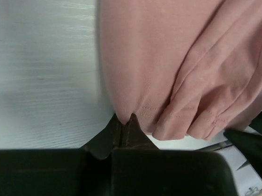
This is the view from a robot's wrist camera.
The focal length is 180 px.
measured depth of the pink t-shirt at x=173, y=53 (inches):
5.1
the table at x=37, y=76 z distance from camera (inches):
4.1
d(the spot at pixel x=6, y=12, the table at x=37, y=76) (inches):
1.4
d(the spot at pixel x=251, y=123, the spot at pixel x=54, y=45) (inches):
9.3
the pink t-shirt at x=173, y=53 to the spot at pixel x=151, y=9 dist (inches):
1.4
